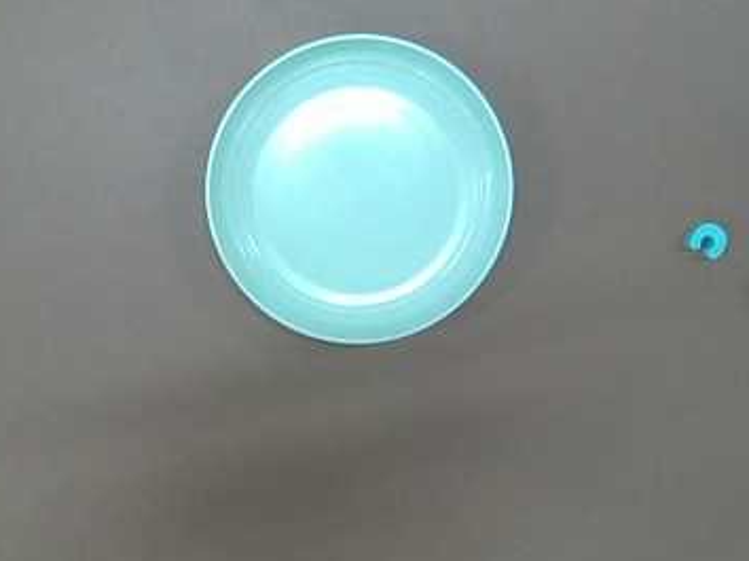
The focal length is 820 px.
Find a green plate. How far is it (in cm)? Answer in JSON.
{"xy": [358, 170], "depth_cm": 54.2}
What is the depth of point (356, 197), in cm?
54.5
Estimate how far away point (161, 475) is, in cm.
58.2
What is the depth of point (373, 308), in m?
0.553
